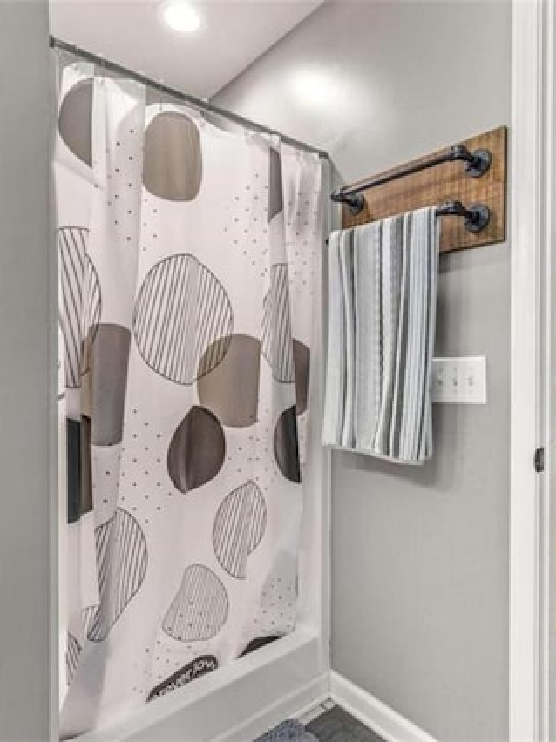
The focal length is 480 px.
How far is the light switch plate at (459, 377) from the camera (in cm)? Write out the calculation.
Endpoints: (432, 380), (487, 380)
Actual span ≈ 14.6 cm
Span in the image = 487 - 432 = 55 px
Depth = focal length · actual span / span in the image = 480 · 14.6 / 55 = 127.4 cm
